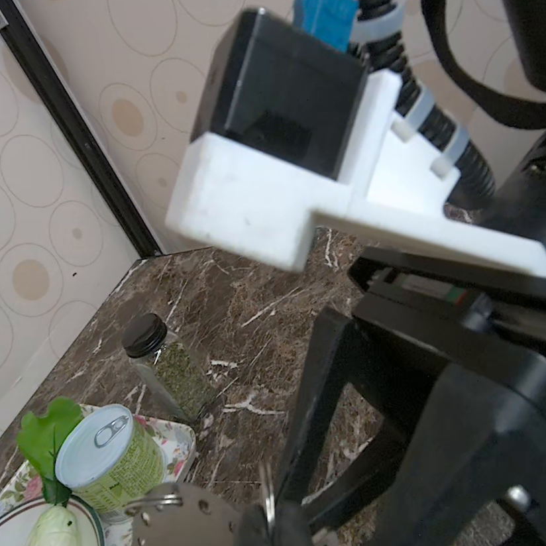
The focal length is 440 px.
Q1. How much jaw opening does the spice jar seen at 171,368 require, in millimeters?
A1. 51 millimeters

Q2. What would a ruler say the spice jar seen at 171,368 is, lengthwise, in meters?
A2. 0.109 meters

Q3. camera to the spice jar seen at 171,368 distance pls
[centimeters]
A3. 42.1 centimeters

